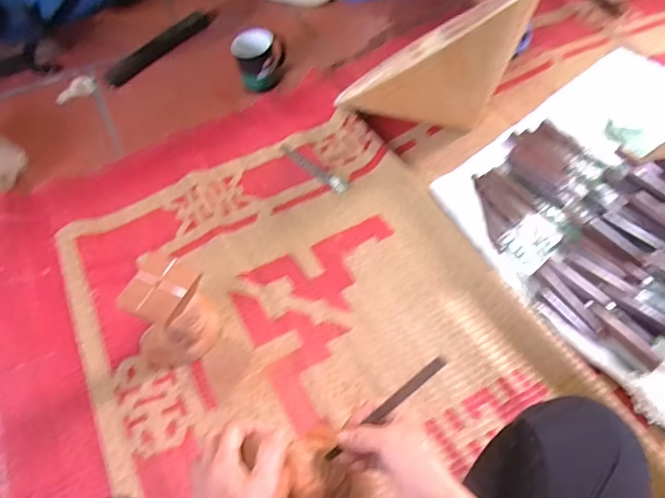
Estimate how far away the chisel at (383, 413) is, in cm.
47.8
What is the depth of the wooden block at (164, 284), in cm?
55.1
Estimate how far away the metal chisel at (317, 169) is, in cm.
85.8
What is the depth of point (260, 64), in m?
0.927
